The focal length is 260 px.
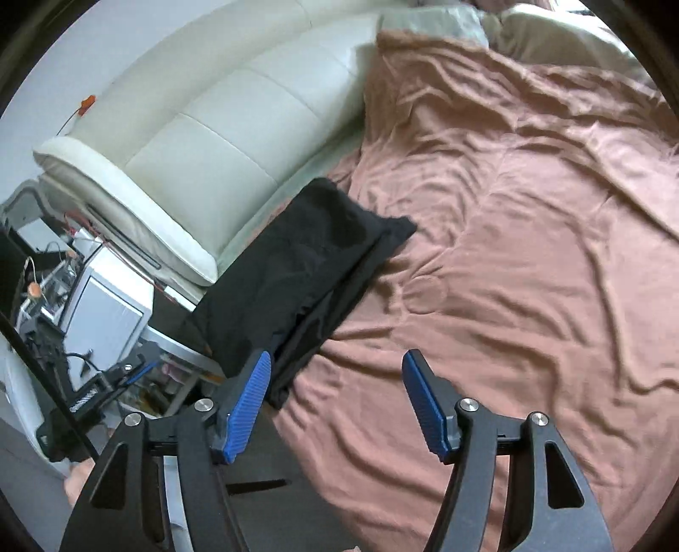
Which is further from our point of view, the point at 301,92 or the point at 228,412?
the point at 301,92

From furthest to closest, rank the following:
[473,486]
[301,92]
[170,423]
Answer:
[301,92] → [170,423] → [473,486]

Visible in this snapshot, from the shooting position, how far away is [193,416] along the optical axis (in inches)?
2.78

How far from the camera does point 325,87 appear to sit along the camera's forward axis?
22.11 inches

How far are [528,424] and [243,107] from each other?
71.5cm

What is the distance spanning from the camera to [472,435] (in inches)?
2.44

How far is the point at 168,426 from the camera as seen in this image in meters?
0.069

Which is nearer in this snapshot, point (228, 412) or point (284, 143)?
point (228, 412)

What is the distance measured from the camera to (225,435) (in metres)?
0.068

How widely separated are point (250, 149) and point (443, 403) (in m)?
0.639

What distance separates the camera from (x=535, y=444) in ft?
0.175

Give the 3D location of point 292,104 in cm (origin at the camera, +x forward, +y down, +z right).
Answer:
(54.6, -47.2, -10.0)

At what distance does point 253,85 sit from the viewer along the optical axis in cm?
49.9

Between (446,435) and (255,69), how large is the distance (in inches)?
30.98

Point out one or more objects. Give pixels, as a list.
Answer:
- bedspread [509,254]
- white bedside cabinet [105,314]

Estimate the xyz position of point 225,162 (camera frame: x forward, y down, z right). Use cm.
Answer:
(53.0, -30.0, -24.7)

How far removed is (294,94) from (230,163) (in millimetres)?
247

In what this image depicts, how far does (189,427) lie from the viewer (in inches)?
2.60
